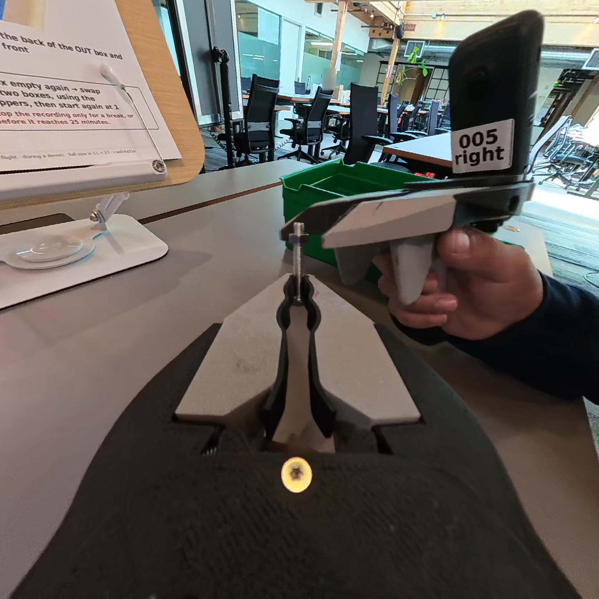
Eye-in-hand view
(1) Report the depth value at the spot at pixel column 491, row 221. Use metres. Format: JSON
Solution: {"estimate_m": 0.179}
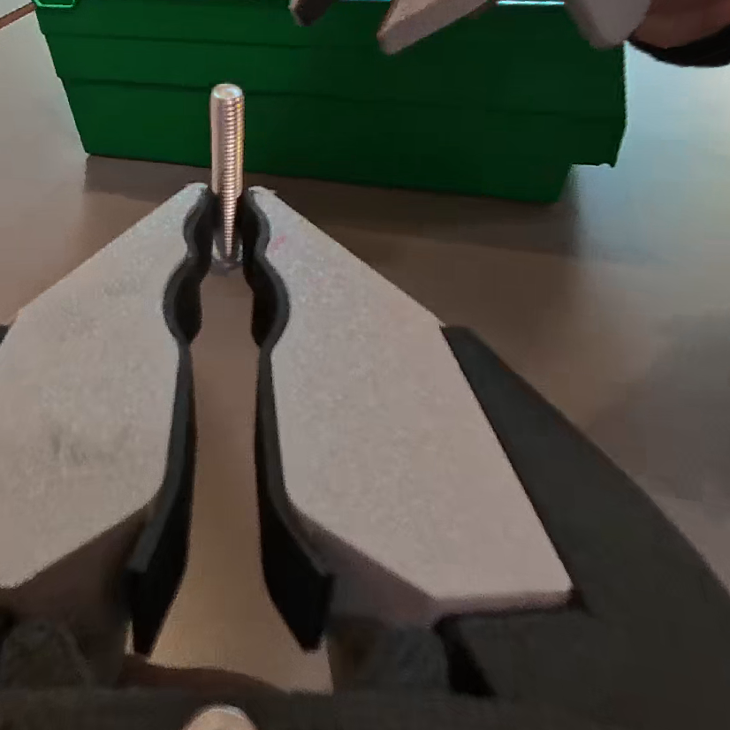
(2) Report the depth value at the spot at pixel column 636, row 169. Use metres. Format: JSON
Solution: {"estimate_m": 0.399}
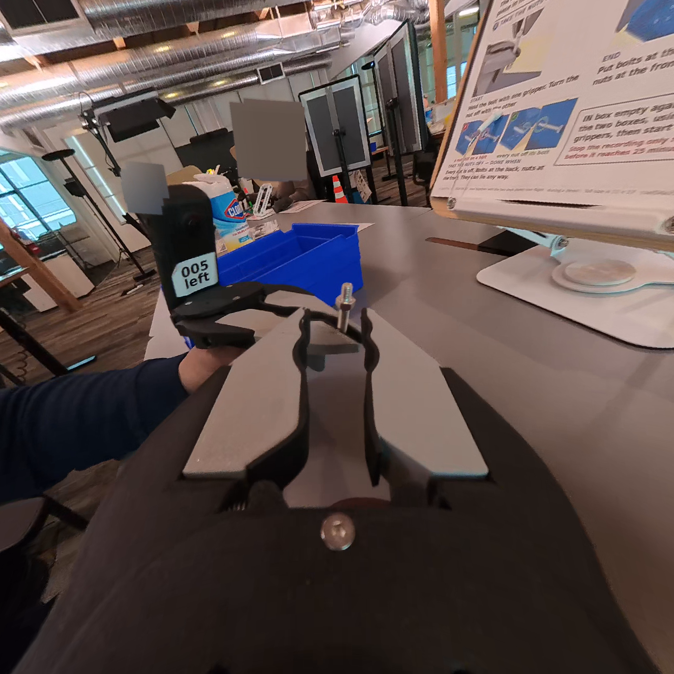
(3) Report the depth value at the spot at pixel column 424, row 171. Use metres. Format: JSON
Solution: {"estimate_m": 2.757}
